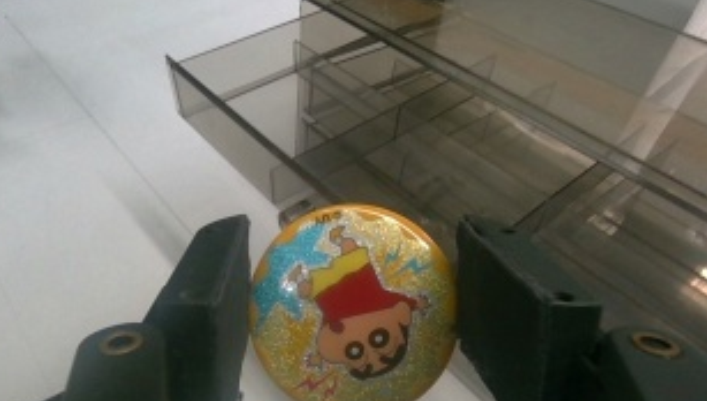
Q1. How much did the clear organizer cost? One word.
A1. Unknown

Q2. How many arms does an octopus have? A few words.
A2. It has eight arms

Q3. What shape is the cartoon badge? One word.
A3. Round

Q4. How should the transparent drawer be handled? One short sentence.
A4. Slide it gently and avoid scratching or cracking the clear plastic.

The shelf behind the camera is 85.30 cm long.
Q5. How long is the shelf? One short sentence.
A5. The shelf is 85.30 cm long.

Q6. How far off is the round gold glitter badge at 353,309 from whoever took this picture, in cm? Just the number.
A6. 8.4

